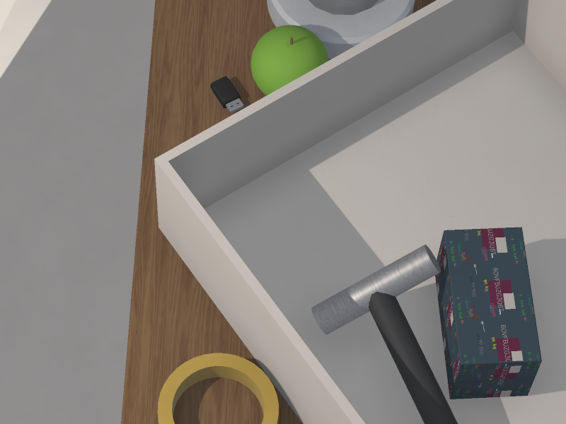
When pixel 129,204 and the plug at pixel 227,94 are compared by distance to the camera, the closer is the plug at pixel 227,94.
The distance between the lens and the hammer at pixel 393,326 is 1.4 meters.
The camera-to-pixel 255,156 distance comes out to 1.5 meters.
